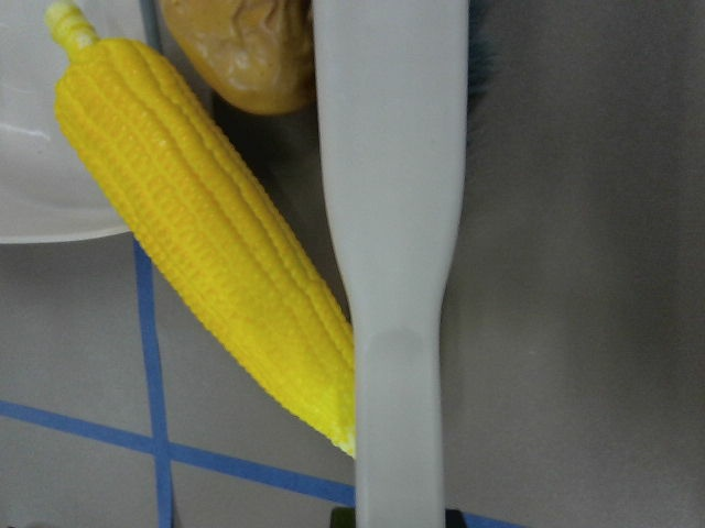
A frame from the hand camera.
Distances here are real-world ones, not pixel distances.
Prompt: dist pixel <125, 234> to pixel <649, 209>?
Response: 219 millimetres.

Prompt: what is distance of pixel <125, 234> to the camera
Response: 244 millimetres.

Prompt: What depth would a depth sensor at the camera report for pixel <649, 209>?
Response: 160 millimetres.

Prompt: I want to know how far pixel <498, 443> is from the camera.
Response: 193 millimetres.

